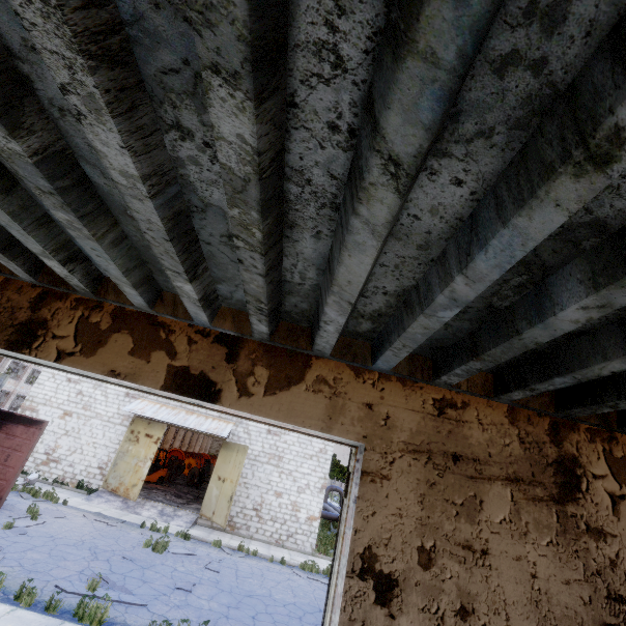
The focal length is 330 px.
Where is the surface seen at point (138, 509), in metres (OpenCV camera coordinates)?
(-8.88, 9.97, 16.91)

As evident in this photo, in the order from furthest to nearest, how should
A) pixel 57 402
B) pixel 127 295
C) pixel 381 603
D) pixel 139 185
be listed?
pixel 57 402 → pixel 127 295 → pixel 381 603 → pixel 139 185

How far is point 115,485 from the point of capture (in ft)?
58.9

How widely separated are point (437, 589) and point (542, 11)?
3.04m

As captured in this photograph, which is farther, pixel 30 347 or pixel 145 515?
pixel 145 515

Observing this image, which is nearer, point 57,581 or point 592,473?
point 592,473

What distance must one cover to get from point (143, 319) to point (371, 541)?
2518mm

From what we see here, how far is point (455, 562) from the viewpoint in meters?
2.39

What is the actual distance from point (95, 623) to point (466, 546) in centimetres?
845

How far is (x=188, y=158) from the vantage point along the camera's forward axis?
1432 millimetres

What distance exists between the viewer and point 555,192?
1.01m

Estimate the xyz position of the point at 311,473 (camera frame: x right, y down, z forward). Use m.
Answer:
(-0.10, 9.35, 19.56)

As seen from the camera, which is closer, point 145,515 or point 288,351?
point 288,351

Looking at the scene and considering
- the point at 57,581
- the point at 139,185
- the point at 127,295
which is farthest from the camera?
the point at 57,581

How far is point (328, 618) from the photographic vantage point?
2415 millimetres

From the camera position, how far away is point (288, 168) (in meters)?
1.36

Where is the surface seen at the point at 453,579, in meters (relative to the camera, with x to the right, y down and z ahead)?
(0.97, 1.85, 2.34)

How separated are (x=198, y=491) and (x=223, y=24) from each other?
3105 centimetres

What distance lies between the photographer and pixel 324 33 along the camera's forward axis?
0.91 m

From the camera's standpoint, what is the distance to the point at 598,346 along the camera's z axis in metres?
1.89

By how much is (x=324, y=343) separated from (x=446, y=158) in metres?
1.67

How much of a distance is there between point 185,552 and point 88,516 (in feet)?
15.7

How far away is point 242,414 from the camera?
2.80 meters
